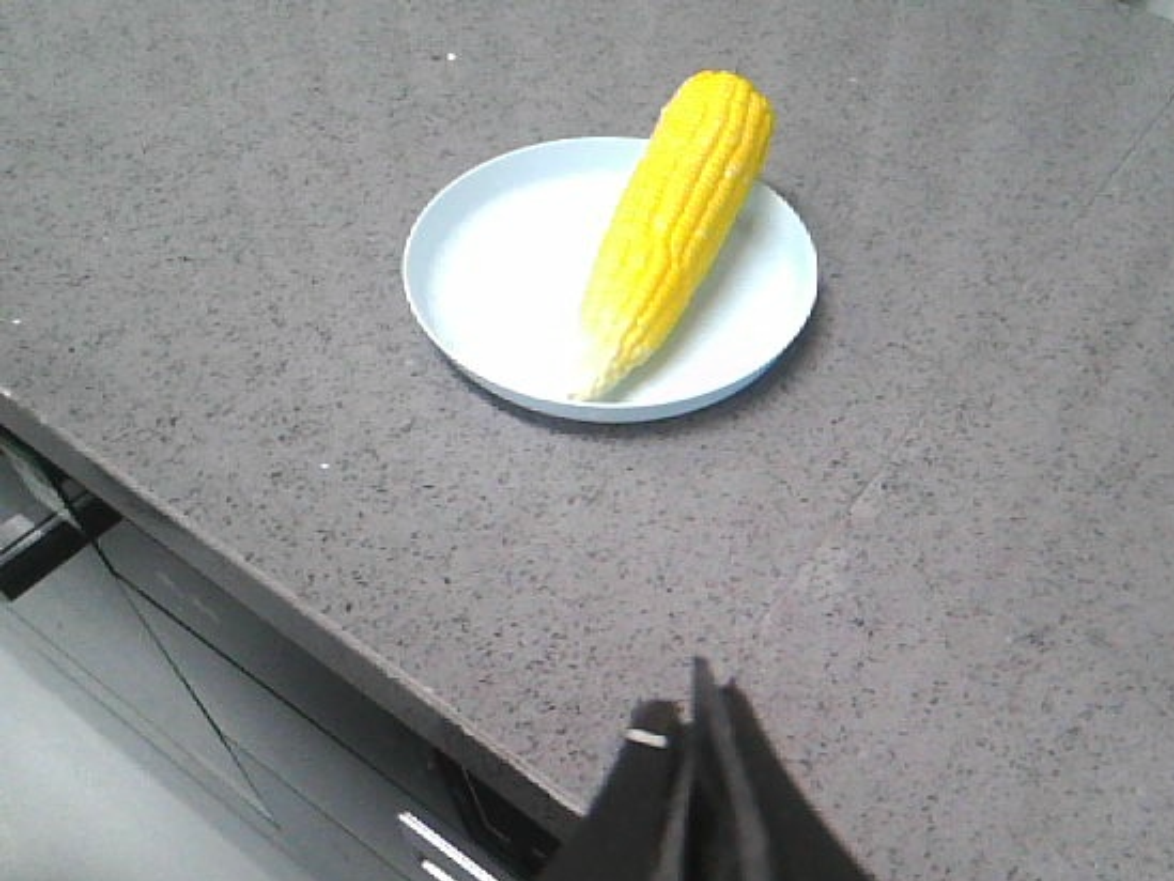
Query: the corn how wide
Roughly is fine. Reply in plain English.
Result: The real-world width of the corn is close to 2 in.
